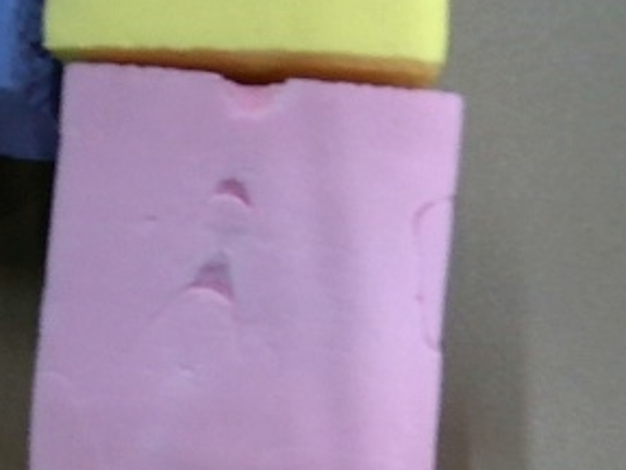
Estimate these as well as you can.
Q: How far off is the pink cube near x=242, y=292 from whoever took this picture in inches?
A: 4.9 in
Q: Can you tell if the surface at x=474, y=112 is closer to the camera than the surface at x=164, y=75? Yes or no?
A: no
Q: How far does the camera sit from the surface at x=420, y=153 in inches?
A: 5.0 in
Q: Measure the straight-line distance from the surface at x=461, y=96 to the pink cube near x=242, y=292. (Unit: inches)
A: 3.4 in
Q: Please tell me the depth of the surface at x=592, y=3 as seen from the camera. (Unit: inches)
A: 7.5 in
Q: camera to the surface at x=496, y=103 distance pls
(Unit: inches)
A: 7.4 in
